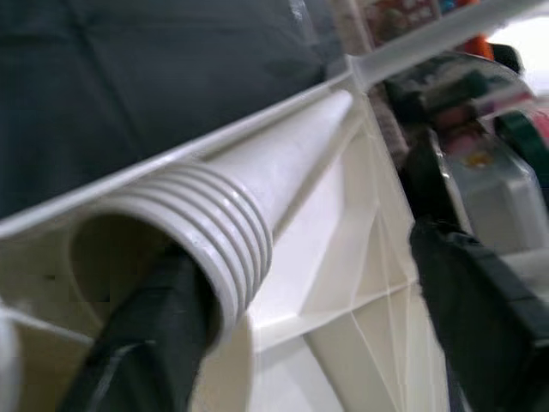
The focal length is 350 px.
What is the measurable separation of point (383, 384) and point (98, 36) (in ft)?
0.796

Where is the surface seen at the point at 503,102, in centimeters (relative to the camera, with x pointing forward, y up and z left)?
(97.2, 28.2, -64.3)

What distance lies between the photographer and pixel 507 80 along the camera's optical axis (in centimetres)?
94.1

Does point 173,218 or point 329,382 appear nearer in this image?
point 173,218

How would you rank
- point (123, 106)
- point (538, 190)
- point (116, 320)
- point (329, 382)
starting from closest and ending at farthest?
point (116, 320), point (123, 106), point (329, 382), point (538, 190)

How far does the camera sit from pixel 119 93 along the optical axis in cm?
13.3

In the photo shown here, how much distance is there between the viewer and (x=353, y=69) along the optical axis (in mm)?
408

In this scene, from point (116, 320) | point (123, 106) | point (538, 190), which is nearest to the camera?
point (116, 320)

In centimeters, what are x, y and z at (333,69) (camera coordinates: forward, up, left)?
(40.9, 15.8, -7.0)

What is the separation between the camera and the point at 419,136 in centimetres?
88.8

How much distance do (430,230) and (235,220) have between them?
5.1 centimetres

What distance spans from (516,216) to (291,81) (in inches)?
25.86

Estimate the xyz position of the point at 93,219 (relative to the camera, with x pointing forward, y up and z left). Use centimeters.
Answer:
(8.3, -0.4, 4.3)

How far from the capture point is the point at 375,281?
0.280 meters

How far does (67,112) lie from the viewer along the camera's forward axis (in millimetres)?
113

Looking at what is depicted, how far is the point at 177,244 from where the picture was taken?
7.5 cm

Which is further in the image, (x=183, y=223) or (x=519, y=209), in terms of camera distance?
(x=519, y=209)

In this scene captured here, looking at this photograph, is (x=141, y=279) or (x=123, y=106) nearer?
(x=141, y=279)

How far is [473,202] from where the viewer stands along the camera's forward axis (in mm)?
743

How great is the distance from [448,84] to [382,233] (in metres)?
0.854

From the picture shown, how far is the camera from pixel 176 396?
6.6cm

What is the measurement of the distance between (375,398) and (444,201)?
636 mm

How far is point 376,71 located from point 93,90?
0.364 m
